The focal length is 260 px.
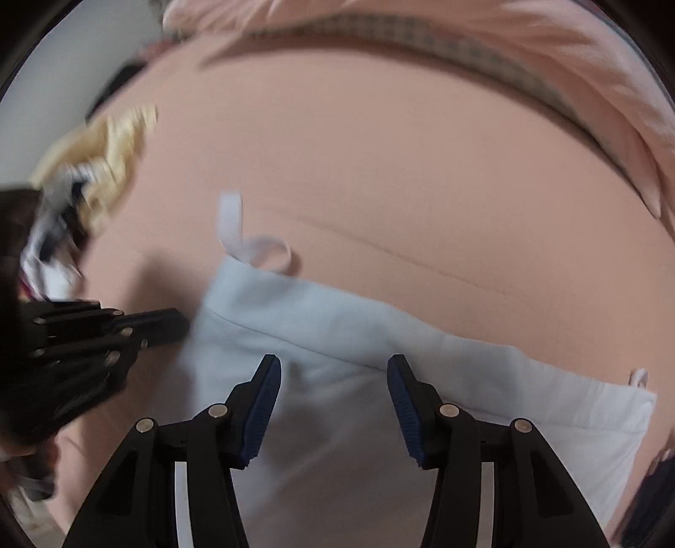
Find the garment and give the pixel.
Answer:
(337, 442)

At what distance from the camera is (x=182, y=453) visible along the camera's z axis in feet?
0.185

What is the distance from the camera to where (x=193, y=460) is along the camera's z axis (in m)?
0.049

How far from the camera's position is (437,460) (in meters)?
0.060

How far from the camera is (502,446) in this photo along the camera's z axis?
5.6 cm

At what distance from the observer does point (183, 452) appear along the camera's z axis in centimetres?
5.6
